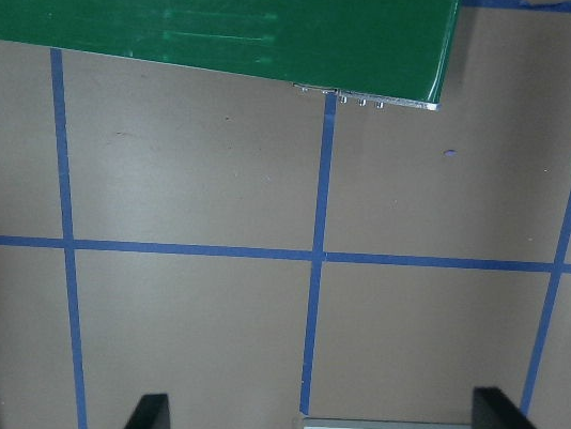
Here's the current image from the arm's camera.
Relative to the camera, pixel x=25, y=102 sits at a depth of 44.5 centimeters.
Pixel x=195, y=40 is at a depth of 35.9 centimeters.
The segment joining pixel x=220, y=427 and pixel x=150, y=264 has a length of 20.4 centimeters.
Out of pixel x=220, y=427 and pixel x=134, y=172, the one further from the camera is pixel x=220, y=427.
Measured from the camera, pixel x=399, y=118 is 44.6 centimeters away.
